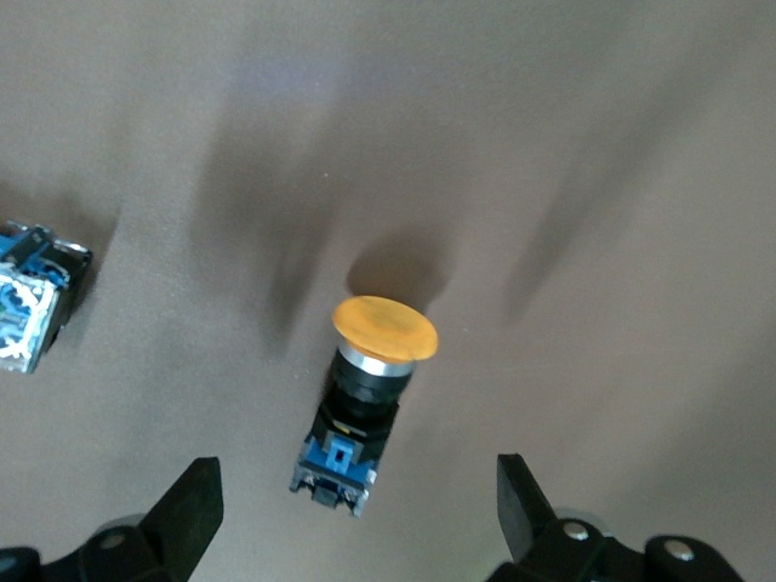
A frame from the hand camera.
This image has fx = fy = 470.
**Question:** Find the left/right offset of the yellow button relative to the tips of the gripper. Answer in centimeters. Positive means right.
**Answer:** 0.9

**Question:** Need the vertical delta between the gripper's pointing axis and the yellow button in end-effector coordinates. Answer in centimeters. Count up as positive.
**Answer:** 4.6

